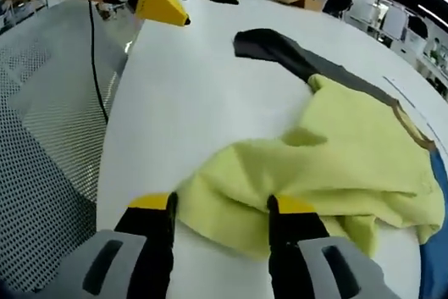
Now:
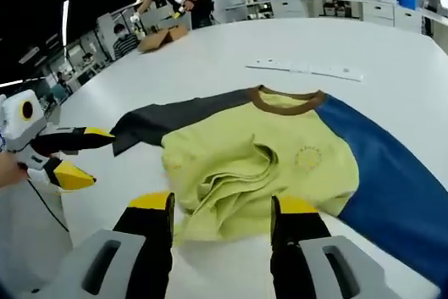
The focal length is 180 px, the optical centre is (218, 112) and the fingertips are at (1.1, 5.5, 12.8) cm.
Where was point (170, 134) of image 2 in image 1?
[324, 78]
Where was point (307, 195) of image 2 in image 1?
[425, 211]
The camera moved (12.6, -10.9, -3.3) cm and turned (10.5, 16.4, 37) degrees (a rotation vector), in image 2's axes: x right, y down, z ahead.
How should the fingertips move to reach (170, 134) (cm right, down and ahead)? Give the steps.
Match in image 1: (324, 78)
Lens distortion: too large to triangulate
Depth ≈ 31.6 cm
Right of the camera ≈ -8.7 cm
Down from the camera ≈ 4.0 cm
Offset = (right, down, depth) - fingertips = (-8.7, 4.0, 31.6) - (1.1, 5.5, 12.8) = (-9.8, -1.5, 18.8) cm
Would the fingertips close on that exact spot? no
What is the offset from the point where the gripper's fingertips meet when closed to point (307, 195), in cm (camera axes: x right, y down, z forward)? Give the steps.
Match in image 1: (425, 211)
Lens distortion: too large to triangulate
Depth ≈ 15.8 cm
Right of the camera ≈ 9.3 cm
Down from the camera ≈ 8.7 cm
Offset = (right, down, depth) - fingertips = (9.3, 8.7, 15.8) - (1.1, 5.5, 12.8) = (8.2, 3.2, 3.0) cm
Would the fingertips close on that exact spot? no
